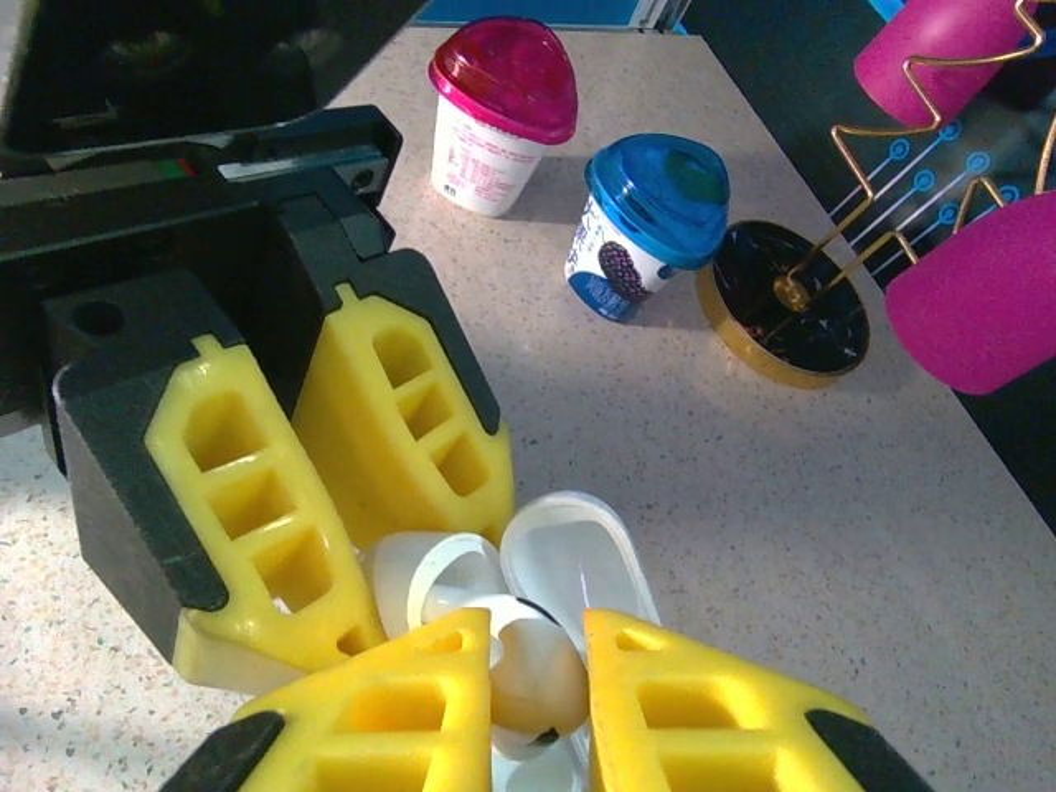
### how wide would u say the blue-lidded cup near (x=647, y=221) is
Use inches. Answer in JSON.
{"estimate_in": 3.6}

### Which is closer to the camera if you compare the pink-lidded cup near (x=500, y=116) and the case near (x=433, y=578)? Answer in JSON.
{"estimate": "case"}

